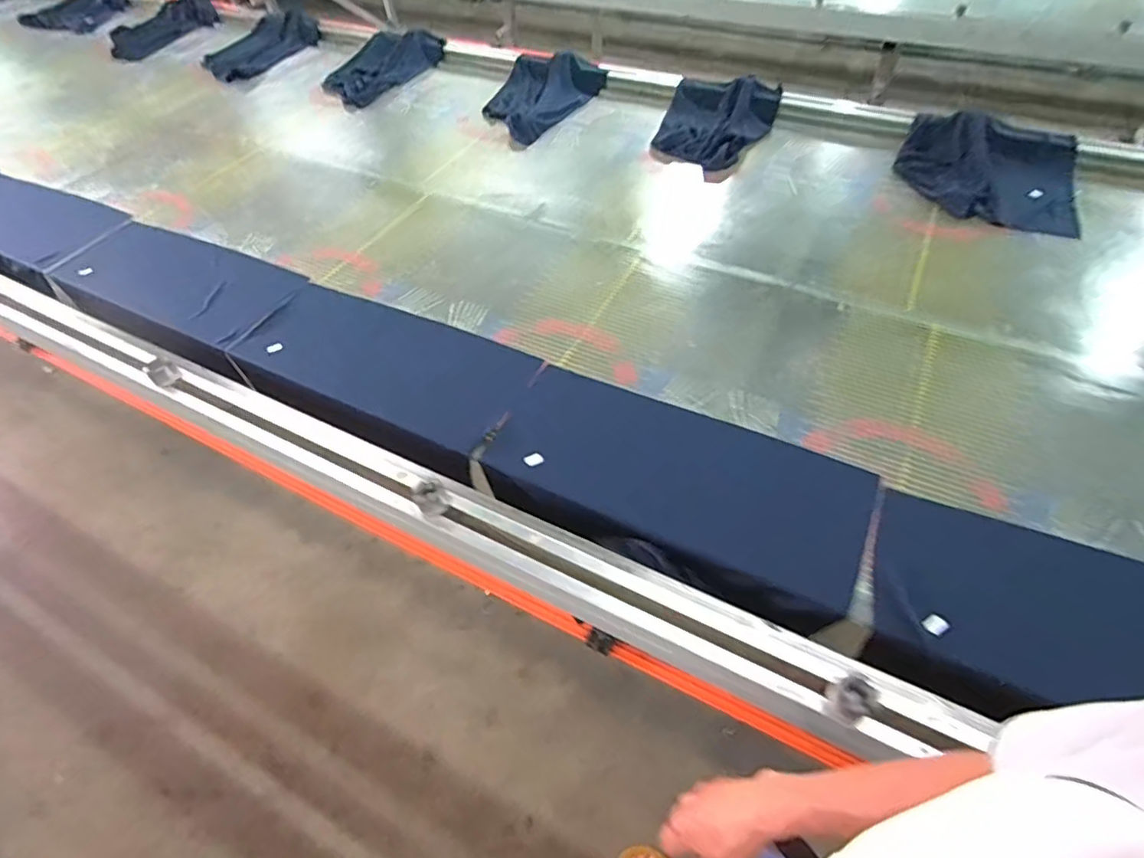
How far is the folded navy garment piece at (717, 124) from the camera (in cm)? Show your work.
Endpoints: (660, 123), (774, 122)
True size: about 25.7 cm
Size in the image = sqrt((774 - 660)^2 + (123 - 122)^2) = 114 px
Focal length: about 590 px
Depth = focal length * true size / size in the image = 590 * 25.7 / 114 = 133.0 cm
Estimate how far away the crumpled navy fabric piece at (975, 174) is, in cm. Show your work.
Endpoints: (897, 151), (1074, 188)
True size: about 35.0 cm
Size in the image = sqrt((1074 - 897)^2 + (188 - 151)^2) = 181 px
Depth = focal length * true size / size in the image = 590 * 35.0 / 181 = 114.1 cm
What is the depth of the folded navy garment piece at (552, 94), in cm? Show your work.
Endpoints: (581, 58), (511, 141)
True size: about 26.7 cm
Size in the image = sqrt((581 - 511)^2 + (141 - 58)^2) = 109 px
Depth = focal length * true size / size in the image = 590 * 26.7 / 109 = 144.5 cm
